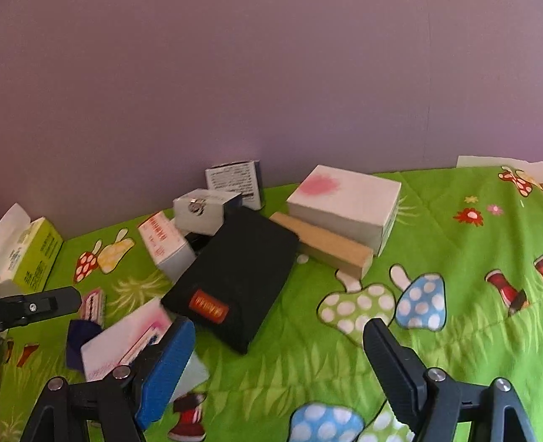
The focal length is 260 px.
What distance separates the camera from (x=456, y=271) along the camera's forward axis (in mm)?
168

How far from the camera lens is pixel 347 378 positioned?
0.133m

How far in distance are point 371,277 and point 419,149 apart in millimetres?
182

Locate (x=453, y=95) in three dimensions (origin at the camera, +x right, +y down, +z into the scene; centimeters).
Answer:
(20.4, -15.1, 21.6)

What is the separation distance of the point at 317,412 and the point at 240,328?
0.232ft

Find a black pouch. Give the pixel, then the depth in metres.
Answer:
[236,283], 0.162 metres

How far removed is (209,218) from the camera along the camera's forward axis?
0.215 metres

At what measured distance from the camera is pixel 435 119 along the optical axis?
23.9 cm

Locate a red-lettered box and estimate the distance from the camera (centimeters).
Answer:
[167,245], 19.7 centimeters

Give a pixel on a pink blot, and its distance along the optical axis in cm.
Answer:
(318, 184), 23.3 cm

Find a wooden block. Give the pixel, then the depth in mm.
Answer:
(324, 245), 200 mm

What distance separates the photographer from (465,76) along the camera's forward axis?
0.648 ft

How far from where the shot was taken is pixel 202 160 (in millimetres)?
276

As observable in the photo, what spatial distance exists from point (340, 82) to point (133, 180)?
0.257 meters

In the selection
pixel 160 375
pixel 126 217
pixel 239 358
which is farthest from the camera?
pixel 126 217

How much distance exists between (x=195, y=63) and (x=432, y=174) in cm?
28.9

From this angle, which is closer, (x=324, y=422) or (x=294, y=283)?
(x=324, y=422)

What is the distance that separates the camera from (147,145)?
25.9 cm

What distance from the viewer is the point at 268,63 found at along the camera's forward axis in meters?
0.212

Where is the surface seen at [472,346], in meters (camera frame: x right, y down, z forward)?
(0.138, 0.081, 0.121)

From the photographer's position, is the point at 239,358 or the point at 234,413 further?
the point at 239,358
